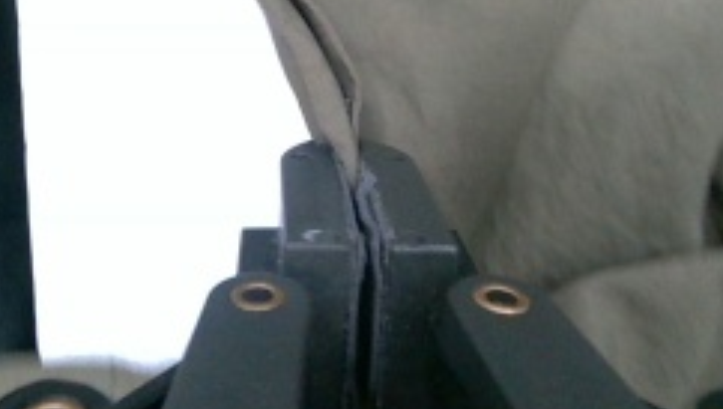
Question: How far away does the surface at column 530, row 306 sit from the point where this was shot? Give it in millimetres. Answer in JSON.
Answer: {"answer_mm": 74}

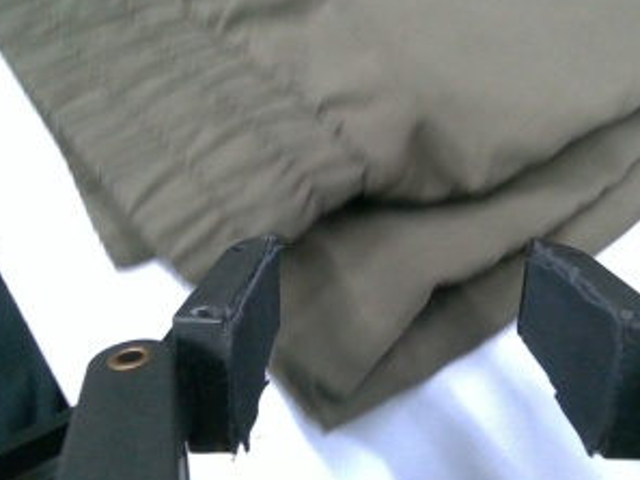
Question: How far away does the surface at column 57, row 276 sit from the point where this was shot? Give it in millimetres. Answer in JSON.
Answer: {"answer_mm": 150}

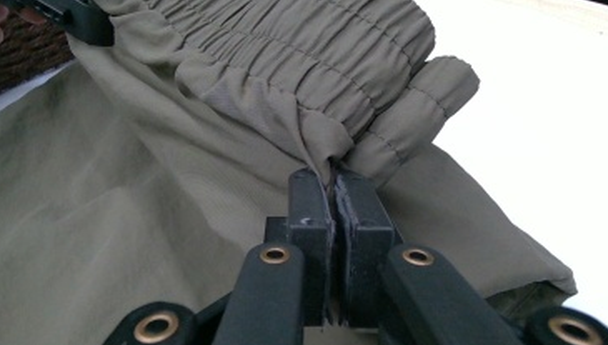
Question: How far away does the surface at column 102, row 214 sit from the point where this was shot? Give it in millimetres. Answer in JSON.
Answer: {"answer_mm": 201}

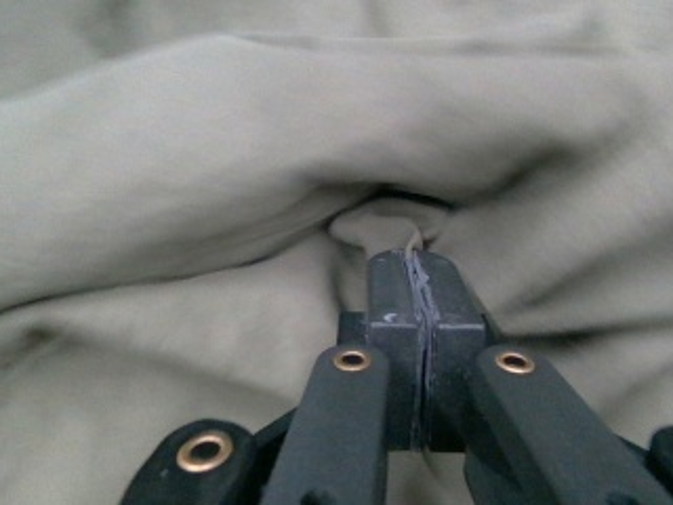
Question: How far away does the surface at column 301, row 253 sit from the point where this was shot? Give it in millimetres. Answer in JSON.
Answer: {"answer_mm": 132}

